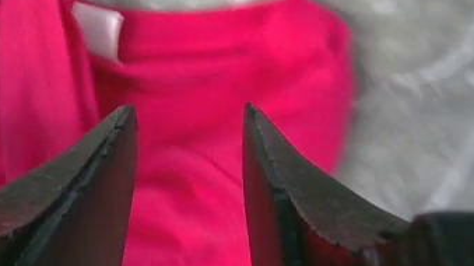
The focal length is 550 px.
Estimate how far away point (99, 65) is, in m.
0.263
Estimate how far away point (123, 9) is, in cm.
27.7
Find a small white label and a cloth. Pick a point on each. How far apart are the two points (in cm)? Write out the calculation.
Small white label: at (101, 24), depth: about 26.6 cm
Cloth: at (4, 84), depth: about 25.7 cm
Gap across the image: about 5.2 cm
Depth gap = 26.6 - 25.7 = 0.9 cm
Distance = sqrt(gap across the image^2 + depth gap^2) = sqrt(5.2^2 + 0.9^2) = 5.3 cm
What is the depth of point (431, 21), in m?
0.236
